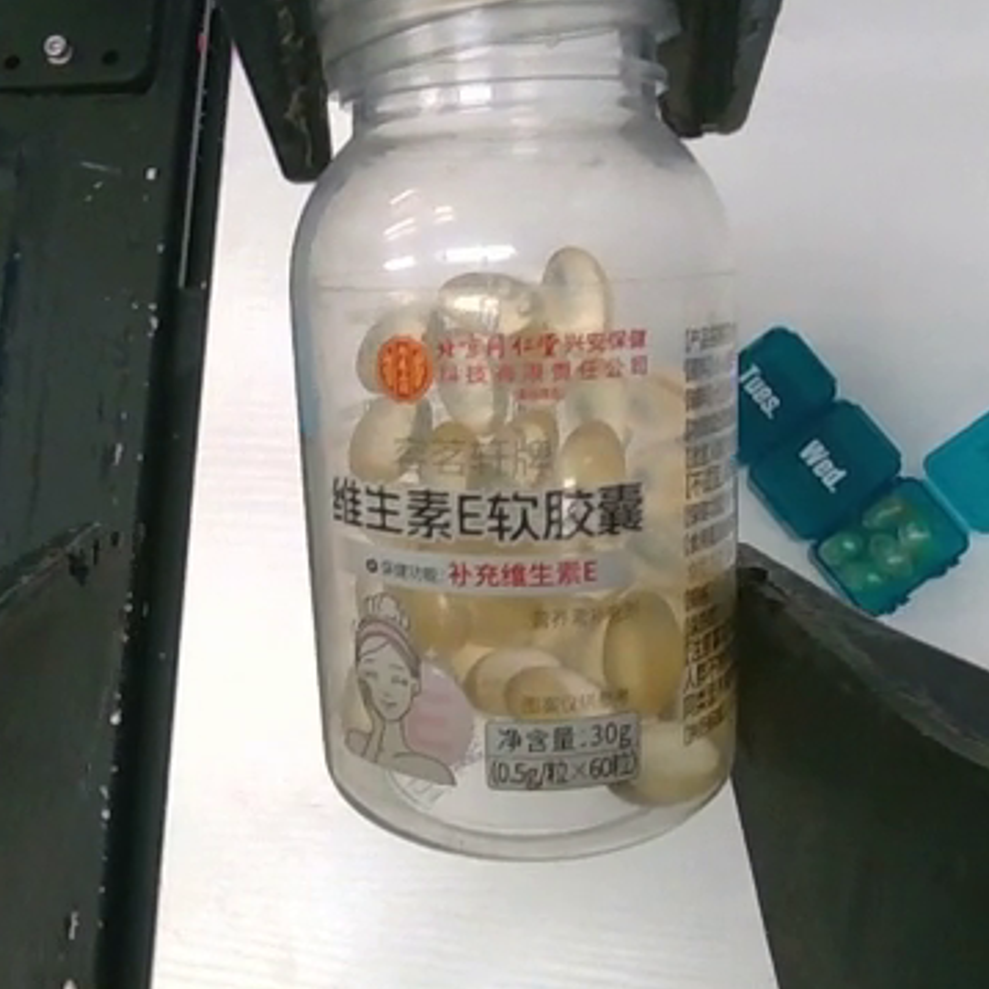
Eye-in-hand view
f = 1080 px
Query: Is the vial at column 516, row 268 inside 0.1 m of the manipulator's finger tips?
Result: Yes
